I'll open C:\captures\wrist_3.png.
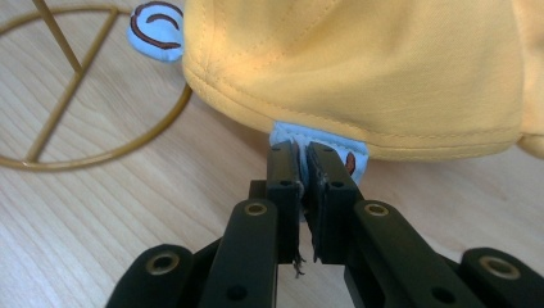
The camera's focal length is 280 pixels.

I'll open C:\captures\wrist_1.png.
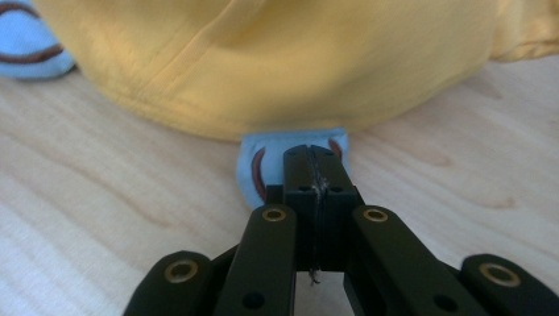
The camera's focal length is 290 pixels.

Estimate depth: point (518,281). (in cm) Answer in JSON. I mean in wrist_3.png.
{"value_cm": 5.2}
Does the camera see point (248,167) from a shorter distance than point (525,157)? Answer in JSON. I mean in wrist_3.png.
{"value": true}
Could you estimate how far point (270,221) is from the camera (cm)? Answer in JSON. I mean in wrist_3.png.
{"value_cm": 6.8}
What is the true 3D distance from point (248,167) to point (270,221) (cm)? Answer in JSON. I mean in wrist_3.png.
{"value_cm": 11.9}
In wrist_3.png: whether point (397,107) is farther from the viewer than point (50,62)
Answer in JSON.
{"value": false}
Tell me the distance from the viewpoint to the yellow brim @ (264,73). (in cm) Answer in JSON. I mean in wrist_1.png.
{"value_cm": 10.6}
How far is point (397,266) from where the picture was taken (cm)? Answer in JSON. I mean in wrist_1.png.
{"value_cm": 5.5}
